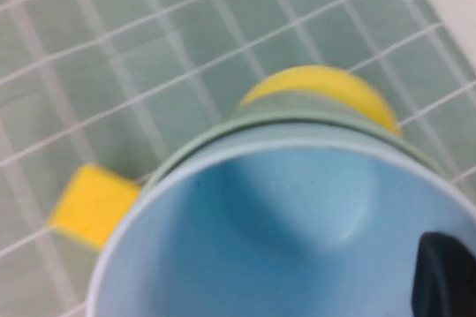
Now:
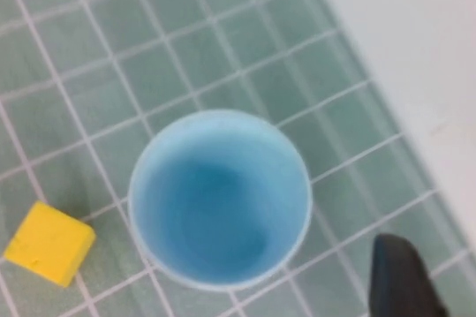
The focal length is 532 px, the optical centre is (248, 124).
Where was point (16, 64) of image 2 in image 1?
[60, 24]
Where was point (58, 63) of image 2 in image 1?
[103, 21]
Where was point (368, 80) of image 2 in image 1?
[438, 24]
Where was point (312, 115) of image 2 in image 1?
[377, 63]
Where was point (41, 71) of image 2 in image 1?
[86, 31]
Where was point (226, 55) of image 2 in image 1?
[279, 3]
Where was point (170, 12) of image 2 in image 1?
out of view
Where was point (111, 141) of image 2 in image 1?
[162, 100]
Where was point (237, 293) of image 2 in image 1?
hidden
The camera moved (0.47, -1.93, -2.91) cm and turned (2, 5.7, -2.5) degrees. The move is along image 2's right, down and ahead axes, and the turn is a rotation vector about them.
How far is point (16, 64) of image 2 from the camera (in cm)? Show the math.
In image 1: (60, 24)
Lens distortion: small
With the camera's turn undone = (60, 24) rotated by (-2, -5.7, 2.5) degrees = (4, 30)
Shift in y = 30 − 64 = -34 px
Pixels from centre = 30 − 124 = -94 px
Depth = (focal length × move down − pixels from centre × move ahead) / shift = (532 × (-1.93) − (-94) × (-2.91)) / (-34) = (-1026.76 − 273.54) / (-34) = -1300.3 / (-34) = 38.2 cm
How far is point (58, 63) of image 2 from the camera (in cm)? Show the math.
In image 1: (103, 21)
Lens distortion: small
With the camera's turn undone = (103, 21) rotated by (-2, -5.7, 2.5) degrees = (50, 30)
Shift in y = 30 − 63 = -33 px
Pixels from centre = 30 − 124 = -94 px
Depth = (focal length × move down − pixels from centre × move ahead) / shift = (532 × (-1.93) − (-94) × (-2.91)) / (-33) = (-1026.76 − 273.54) / (-33) = -1300.3 / (-33) = 39.4 cm
